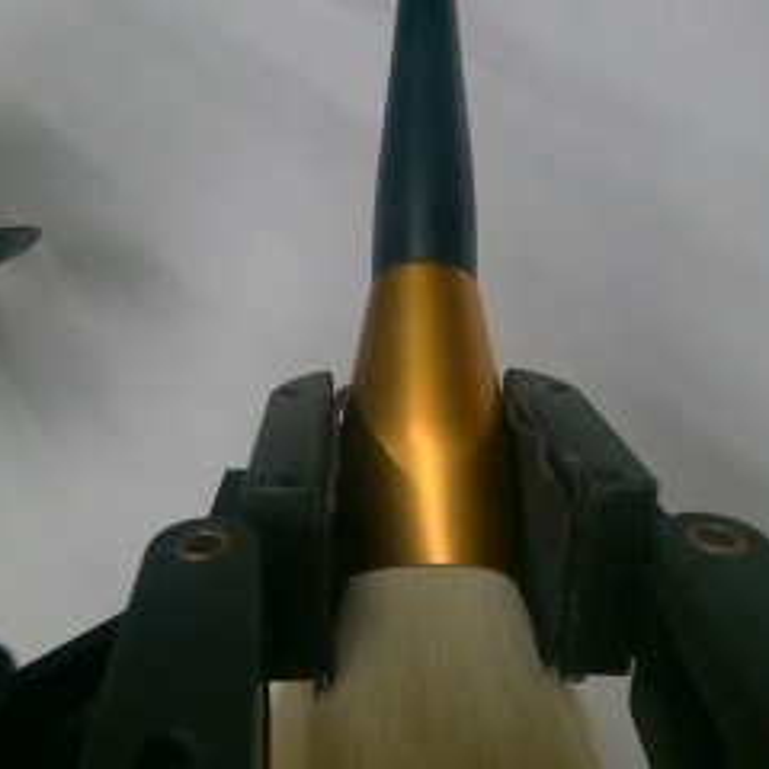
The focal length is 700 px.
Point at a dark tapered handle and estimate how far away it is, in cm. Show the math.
Position in the image: (424, 145)
Opposite edges: (382, 137), (469, 137)
Span in the image = 469 - 382 = 87 px
True span ≈ 1.4 cm
Depth = focal length · true span / span in the image = 700 · 1.4 / 87 = 11.3 cm
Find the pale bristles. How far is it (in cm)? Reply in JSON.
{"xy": [437, 674], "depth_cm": 7.2}
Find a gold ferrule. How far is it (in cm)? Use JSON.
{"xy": [421, 434], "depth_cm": 9.1}
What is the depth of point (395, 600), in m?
0.080
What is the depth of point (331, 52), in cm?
23.3
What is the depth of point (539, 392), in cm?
9.5
